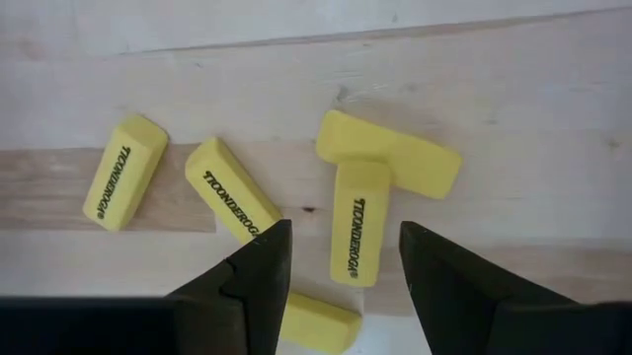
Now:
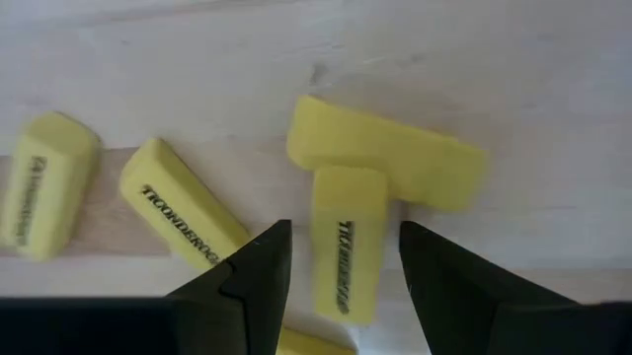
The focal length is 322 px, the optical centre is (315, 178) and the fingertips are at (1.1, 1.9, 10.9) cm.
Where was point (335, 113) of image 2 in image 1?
[353, 123]
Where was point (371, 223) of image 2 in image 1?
[377, 204]
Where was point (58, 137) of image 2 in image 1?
[141, 133]
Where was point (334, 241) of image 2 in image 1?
[350, 215]
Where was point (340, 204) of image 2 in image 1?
[355, 189]
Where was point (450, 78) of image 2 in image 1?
[438, 100]
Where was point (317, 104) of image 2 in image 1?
[340, 116]
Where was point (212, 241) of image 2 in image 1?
[254, 216]
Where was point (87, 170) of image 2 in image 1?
[158, 159]
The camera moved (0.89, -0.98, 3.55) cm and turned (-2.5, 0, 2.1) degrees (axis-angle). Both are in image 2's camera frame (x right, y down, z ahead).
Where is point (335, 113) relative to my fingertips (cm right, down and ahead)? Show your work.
Same point in image 1: (353, 123)
Lens distortion: small
With the camera's turn undone = (353, 123) rotated by (2.5, 0, -2.1) degrees = (351, 107)
Parallax in x = 351 - 335 = 16 px
Pixels from centre = 351 - 315 = 36 px
Depth = (focal length · move right - pixels from centre · move ahead) / parallax = (322 · 0.89 - 36 · 3.55) / 16 = (286.58 - 127.8) / 16 = 158.78 / 16 = 9.9 cm
Right of the camera = (x - centre x) · depth / focal length = (335 - 315) · 9.9 / 322 = 0.6 cm
Down from the camera = (y - centre y) · depth / focal length = (113 - 178) · 9.9 / 322 = -2.0 cm
From the fingertips = (right, down, depth) - fingertips = (0.6, -2.0, 9.9) - (1.1, 1.9, 10.9) = (-0.5, -3.9, -1.0) cm
Between the fingers? no
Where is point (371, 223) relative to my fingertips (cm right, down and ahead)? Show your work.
Same point in image 1: (377, 204)
Lens distortion: small
With the camera's turn undone = (377, 204) rotated by (2.5, 0, -2.1) degrees = (378, 188)
Parallax in y = 188 - 223 = -35 px
Pixels from centre = 188 - 178 = 10 px
Depth = (focal length · move down - pixels from centre · move ahead) / parallax = (322 · (-0.98) - 10 · 3.55) / (-35) = (-315.56 - 35.5) / (-35) = -351.06 / (-35) = 10.0 cm
Right of the camera = (x - centre x) · depth / focal length = (371 - 315) · 10.0 / 322 = 1.7 cm
Down from the camera = (y - centre y) · depth / focal length = (223 - 178) · 10.0 / 322 = 1.4 cm
From the fingertips = (right, down, depth) - fingertips = (1.7, 1.4, 10.0) - (1.1, 1.9, 10.9) = (0.6, -0.5, -0.9) cm
Between the fingers? yes
